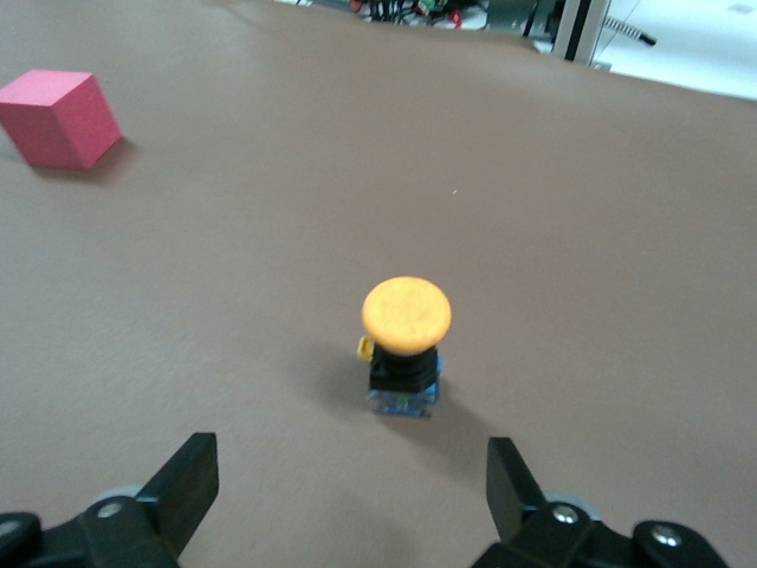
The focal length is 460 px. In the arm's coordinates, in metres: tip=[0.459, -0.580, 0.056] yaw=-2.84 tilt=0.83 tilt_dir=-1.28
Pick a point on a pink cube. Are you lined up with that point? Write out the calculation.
Pink cube: pixel (56, 117)
Where the gripper would land, going straight down: (361, 514)
Offset right in the picture: about -0.243 m
Offset up in the picture: about 0.280 m
Picture right, in the arm's axes = (cos(yaw), sin(yaw)) = (cos(-2.84), sin(-2.84)) = (-0.955, -0.297)
Picture up, in the arm's axes = (-sin(yaw), cos(yaw)) = (0.297, -0.955)
Move = offset right * picture right + offset up * picture up = -0.243 * (-0.955, -0.297) + 0.280 * (0.297, -0.955) = (0.315, -0.195) m
New position = tip + move = (0.459, -0.580) + (0.315, -0.195) = (0.774, -0.775) m
Length of the move = sqrt(0.315^2 + (-0.195)^2) = 0.370 m
Lined up (within 0.02 m)? 0.370 >= 0.02, so no
